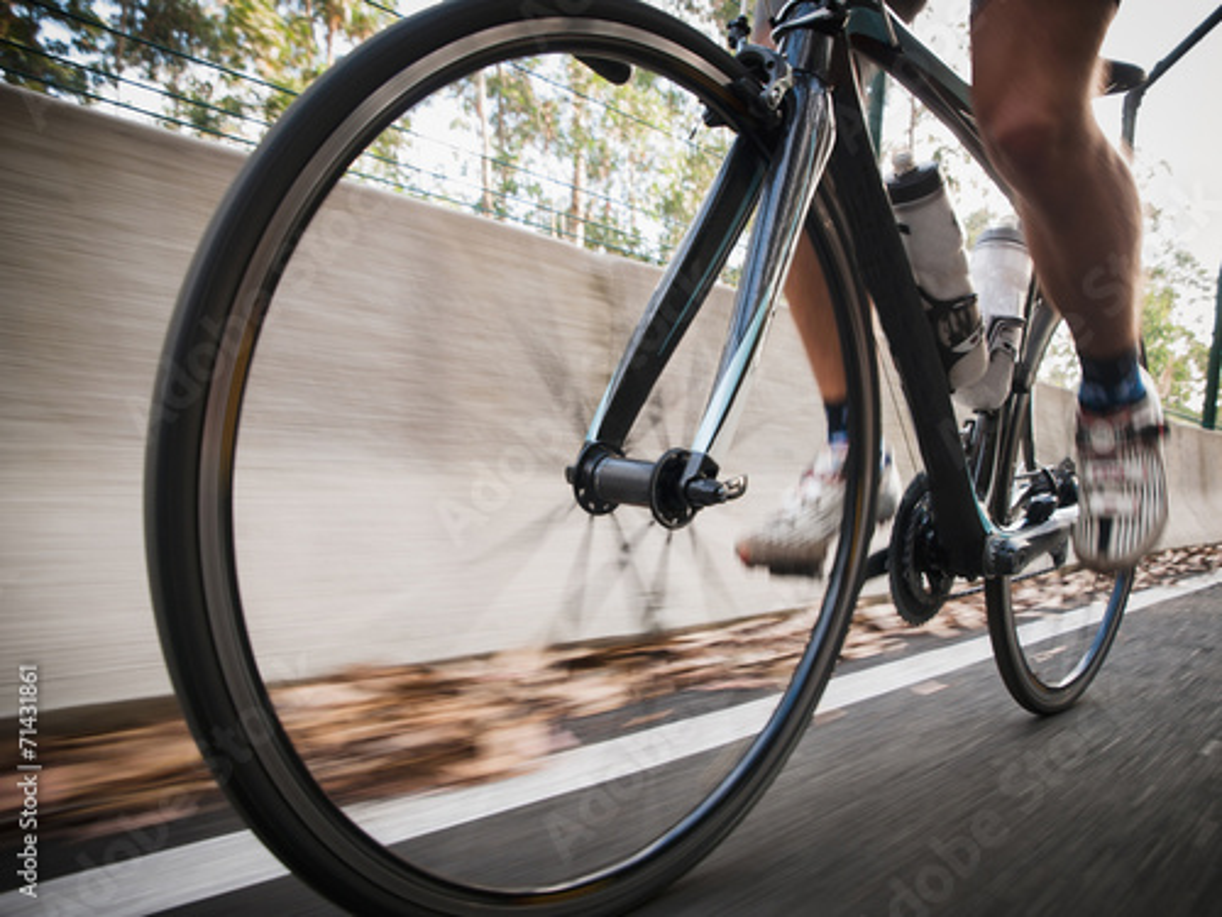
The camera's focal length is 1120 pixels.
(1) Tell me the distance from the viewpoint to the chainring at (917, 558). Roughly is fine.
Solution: 143 cm from the camera.
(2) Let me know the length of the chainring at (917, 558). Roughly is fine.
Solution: Around 19 cm, longest side.
